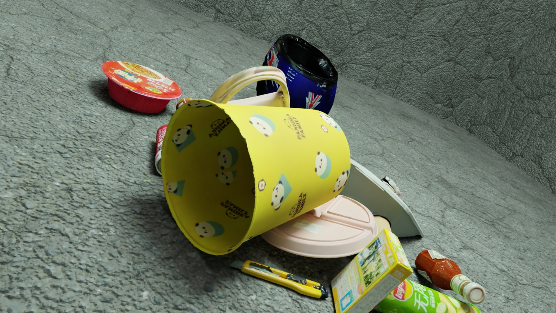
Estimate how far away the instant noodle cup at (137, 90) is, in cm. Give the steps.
Edges: (101, 67), (181, 94)
Actual span: about 20.7 cm
Span in the image = sqrt((181 - 101)^2 + (94 - 67)^2) = 84 px
Focal length: about 400 px
Distance from the camera = focal length * actual span / span in the image = 400 * 20.7 / 84 = 98.6 cm
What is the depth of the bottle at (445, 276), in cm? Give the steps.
Edges: (416, 256), (484, 298)
Actual span: about 15.3 cm
Span in the image = sqrt((484 - 416)^2 + (298 - 256)^2) = 80 px
Distance from the camera = focal length * actual span / span in the image = 400 * 15.3 / 80 = 76.5 cm
